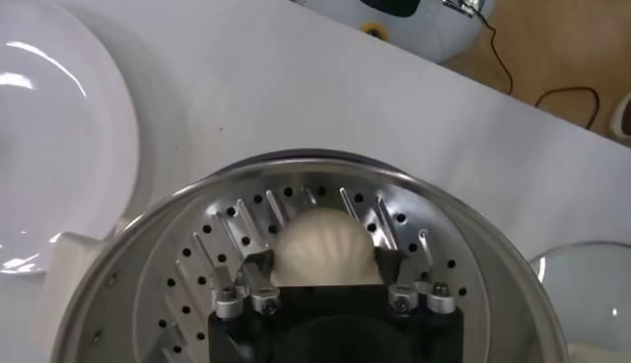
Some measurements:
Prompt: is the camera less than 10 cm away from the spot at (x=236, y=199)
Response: no

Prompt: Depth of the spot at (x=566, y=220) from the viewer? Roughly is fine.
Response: 39 cm

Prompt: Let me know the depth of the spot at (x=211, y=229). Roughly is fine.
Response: 24 cm

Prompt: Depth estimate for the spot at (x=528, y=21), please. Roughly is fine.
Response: 95 cm

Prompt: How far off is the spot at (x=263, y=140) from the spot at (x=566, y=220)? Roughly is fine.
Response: 38 cm

